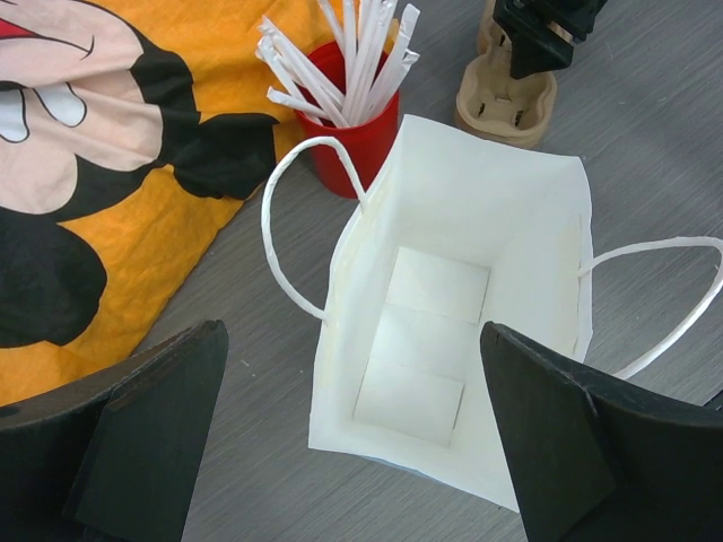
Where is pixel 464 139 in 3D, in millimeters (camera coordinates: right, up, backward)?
(63, 83, -274)

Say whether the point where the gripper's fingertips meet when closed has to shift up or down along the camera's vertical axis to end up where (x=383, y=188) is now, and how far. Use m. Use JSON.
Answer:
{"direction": "up", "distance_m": 0.075}

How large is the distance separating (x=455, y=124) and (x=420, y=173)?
0.287 m

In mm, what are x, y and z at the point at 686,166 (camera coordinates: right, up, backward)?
(396, 131, -536)

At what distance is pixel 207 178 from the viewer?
47.4 centimetres

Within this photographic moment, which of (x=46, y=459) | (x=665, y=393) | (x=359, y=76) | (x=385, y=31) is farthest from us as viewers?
(x=665, y=393)

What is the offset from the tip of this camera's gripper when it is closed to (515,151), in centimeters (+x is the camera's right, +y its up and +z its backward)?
(9.7, 9.2, -12.0)

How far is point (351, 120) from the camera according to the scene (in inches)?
19.05

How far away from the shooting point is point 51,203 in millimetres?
400

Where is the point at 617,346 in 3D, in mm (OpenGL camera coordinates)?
(284, -81, -490)

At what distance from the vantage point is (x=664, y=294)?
0.500m

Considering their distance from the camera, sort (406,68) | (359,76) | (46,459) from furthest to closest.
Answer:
(359,76), (406,68), (46,459)

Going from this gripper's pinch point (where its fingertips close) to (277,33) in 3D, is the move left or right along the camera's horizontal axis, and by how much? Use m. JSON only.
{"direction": "left", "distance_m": 0.072}

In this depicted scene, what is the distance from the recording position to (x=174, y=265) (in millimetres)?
503

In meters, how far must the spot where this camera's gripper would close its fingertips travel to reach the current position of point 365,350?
0.334

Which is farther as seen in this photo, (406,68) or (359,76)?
(359,76)

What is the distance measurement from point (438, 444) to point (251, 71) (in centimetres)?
43.8

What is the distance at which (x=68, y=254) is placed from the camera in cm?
41.3

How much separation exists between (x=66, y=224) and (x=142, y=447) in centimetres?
40.1

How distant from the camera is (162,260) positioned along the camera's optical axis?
1.587 ft

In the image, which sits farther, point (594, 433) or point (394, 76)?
point (394, 76)

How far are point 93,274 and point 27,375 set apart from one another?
0.114 meters

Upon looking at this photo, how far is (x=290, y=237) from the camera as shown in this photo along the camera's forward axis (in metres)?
0.553

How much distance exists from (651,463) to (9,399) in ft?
1.740

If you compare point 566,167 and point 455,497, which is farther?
point 455,497

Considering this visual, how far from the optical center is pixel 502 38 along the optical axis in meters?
0.516

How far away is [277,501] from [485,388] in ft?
0.839
